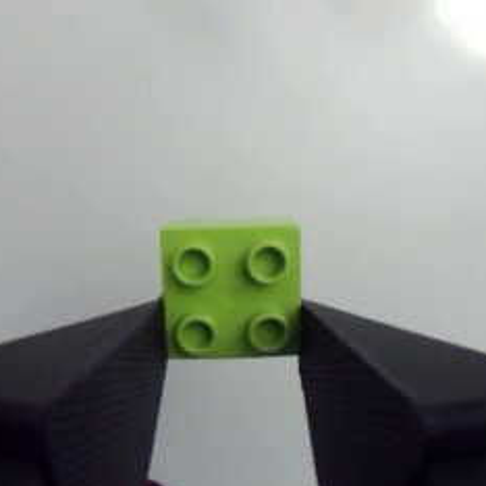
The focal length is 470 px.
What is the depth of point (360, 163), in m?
0.24
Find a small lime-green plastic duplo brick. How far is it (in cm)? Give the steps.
Pixel: (231, 260)
Edge pixels: (163, 289), (300, 289)
Size in pixels = 300 − 163 = 137 px
Actual size ≈ 3.1 cm
Depth = focal length × actual size / size in pixels = 470 × 3.1 / 137 = 10.6 cm
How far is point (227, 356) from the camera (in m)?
0.10
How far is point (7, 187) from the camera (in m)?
0.22
